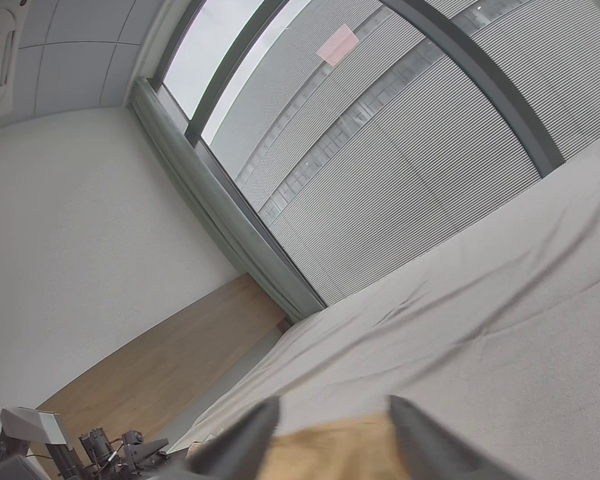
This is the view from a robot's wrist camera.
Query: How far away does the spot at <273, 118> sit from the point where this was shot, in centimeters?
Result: 129.0 cm
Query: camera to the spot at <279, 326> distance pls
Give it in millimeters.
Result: 1416 mm
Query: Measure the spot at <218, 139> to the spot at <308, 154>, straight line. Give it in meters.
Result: 0.777 m
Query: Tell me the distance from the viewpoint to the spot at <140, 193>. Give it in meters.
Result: 1.435 m
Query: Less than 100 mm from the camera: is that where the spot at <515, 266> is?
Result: no
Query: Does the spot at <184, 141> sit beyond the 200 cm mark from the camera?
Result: no
